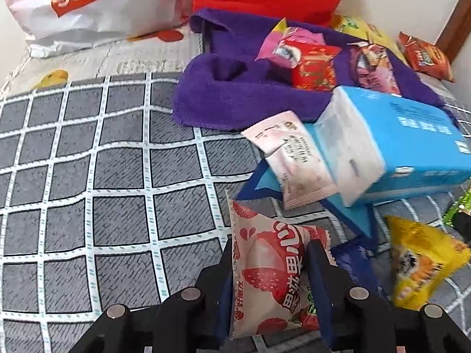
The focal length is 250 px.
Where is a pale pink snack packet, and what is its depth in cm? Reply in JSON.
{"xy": [292, 155], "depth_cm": 17.5}
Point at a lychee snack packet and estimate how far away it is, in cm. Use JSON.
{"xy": [272, 295], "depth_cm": 9.9}
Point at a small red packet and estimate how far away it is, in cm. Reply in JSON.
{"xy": [424, 57], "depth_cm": 47.3}
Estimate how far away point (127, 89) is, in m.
0.192
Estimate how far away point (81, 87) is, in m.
0.173
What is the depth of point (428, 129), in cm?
18.8
